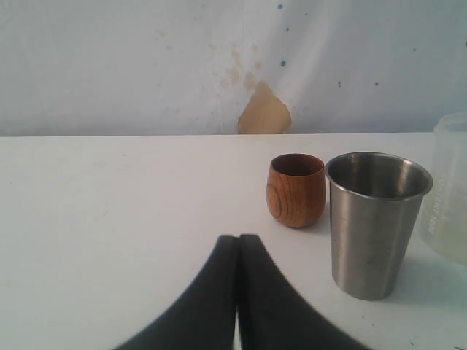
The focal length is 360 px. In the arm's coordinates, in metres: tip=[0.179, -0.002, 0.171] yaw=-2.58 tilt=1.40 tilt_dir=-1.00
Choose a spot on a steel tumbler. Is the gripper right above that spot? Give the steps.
Steel tumbler: at (376, 222)
Where the gripper would land: below the picture
Error right in the picture ≈ 0.113 m
Error up in the picture ≈ 0.143 m
Picture right, in the arm's axes = (cos(yaw), sin(yaw)) = (cos(-2.58), sin(-2.58)) = (-0.846, -0.533)
Picture up, in the arm's axes = (-sin(yaw), cos(yaw)) = (0.533, -0.846)
Move = error right × picture right + error up × picture up = 0.113 × (-0.846, -0.533) + 0.143 × (0.533, -0.846) = (-0.019, -0.181) m
Target = tip + move = (0.179, -0.002) + (-0.019, -0.181) = (0.160, -0.183) m
Distance to move = √((-0.019)² + (-0.181)²) = 0.182 m
Lined up (within 0.02 m)? 0.182 ≥ 0.02, so no
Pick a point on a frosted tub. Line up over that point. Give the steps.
Frosted tub: at (452, 190)
Where the gripper would land: below the picture
Error right in the picture ≈ 0.215 m
Error up in the picture ≈ 0.211 m
Picture right, in the arm's axes = (cos(yaw), sin(yaw)) = (cos(-2.58), sin(-2.58)) = (-0.846, -0.533)
Picture up, in the arm's axes = (-sin(yaw), cos(yaw)) = (0.533, -0.846)
Move = error right × picture right + error up × picture up = 0.215 × (-0.846, -0.533) + 0.211 × (0.533, -0.846) = (-0.069, -0.293) m
Target = tip + move = (0.179, -0.002) + (-0.069, -0.293) = (0.110, -0.295) m
Distance to move = √((-0.069)² + (-0.293)²) = 0.301 m
Lined up to begin with (within 0.02 m)? 0.301 ≥ 0.02, so no
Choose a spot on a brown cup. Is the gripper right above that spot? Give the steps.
Brown cup: at (295, 190)
Where the gripper would land: below the picture
Error right in the picture ≈ 0.066 m
Error up in the picture ≈ 0.246 m
Picture right, in the arm's axes = (cos(yaw), sin(yaw)) = (cos(-2.58), sin(-2.58)) = (-0.846, -0.533)
Picture up, in the arm's axes = (-sin(yaw), cos(yaw)) = (0.533, -0.846)
Move = error right × picture right + error up × picture up = 0.066 × (-0.846, -0.533) + 0.246 × (0.533, -0.846) = (0.075, -0.243) m
Target = tip + move = (0.179, -0.002) + (0.075, -0.243) = (0.254, -0.245) m
Distance to move = √(0.075² + (-0.243)²) = 0.254 m
Lined up (within 0.02 m)? 0.254 ≥ 0.02, so no
